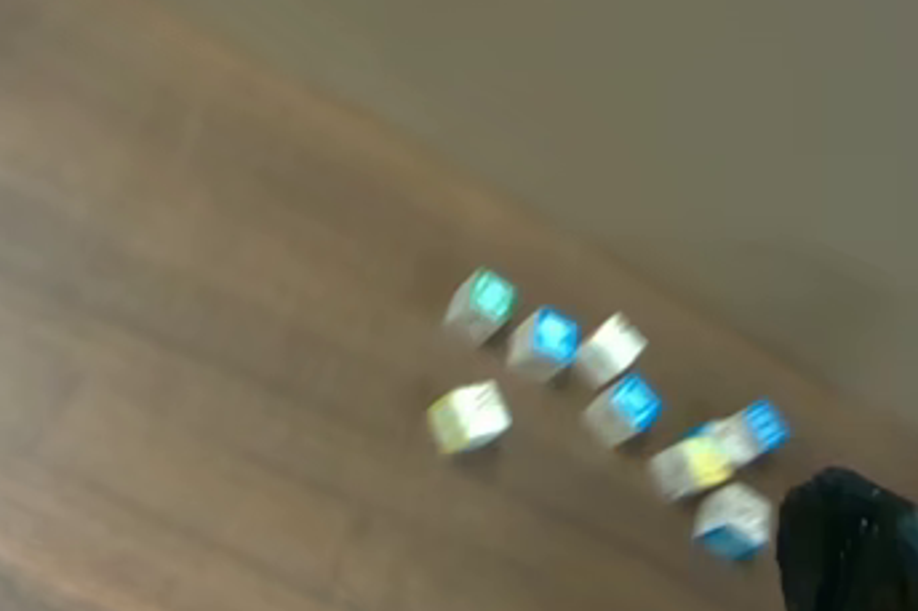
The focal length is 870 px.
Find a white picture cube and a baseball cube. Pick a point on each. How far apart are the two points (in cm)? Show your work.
White picture cube: at (471, 412), depth ≈ 49.5 cm
Baseball cube: at (737, 513), depth ≈ 54.2 cm
Gap in the image plane ≈ 18.8 cm
Depth gap = 54.2 - 49.5 = 4.7 cm
Distance = sqrt(gap in the image plane^2 + depth gap^2) = sqrt(18.8^2 + 4.7^2) = 19.4 cm
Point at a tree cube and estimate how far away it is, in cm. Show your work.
Position in the image: (625, 409)
Opposite edges: (597, 437), (646, 388)
Size in pixels = sqrt((646 - 597)^2 + (437 - 388)^2) = 69 px
Real size ≈ 4.6 cm
Distance from the camera = focal length * real size / size in pixels = 870 * 4.6 / 69 = 58.0 cm
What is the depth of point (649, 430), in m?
0.58
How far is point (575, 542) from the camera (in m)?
0.51
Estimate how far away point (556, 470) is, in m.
0.53
